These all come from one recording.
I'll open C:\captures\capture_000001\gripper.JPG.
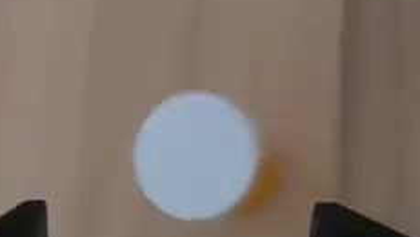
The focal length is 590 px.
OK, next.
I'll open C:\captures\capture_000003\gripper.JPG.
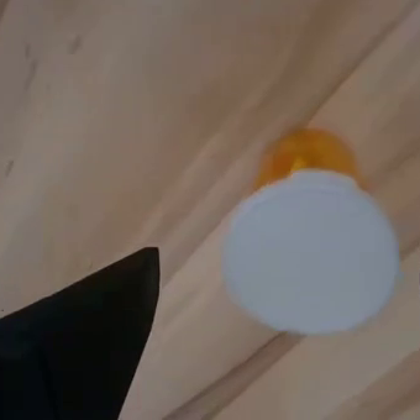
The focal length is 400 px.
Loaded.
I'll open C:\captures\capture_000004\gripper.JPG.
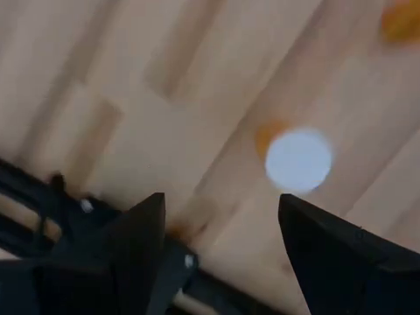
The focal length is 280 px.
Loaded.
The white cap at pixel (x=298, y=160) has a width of 5 cm.
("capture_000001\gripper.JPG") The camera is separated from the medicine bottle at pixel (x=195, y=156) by 21 cm.
